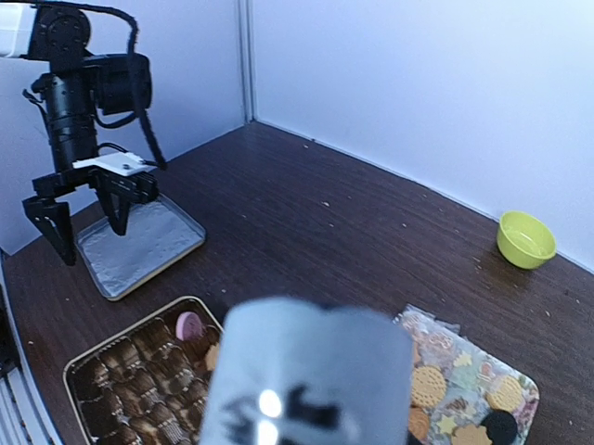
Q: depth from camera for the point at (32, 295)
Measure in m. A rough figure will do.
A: 0.36 metres
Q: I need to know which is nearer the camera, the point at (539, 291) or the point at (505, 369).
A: the point at (505, 369)
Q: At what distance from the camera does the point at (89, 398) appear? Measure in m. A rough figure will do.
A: 0.23 metres
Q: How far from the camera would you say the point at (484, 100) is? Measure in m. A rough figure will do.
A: 0.45 metres
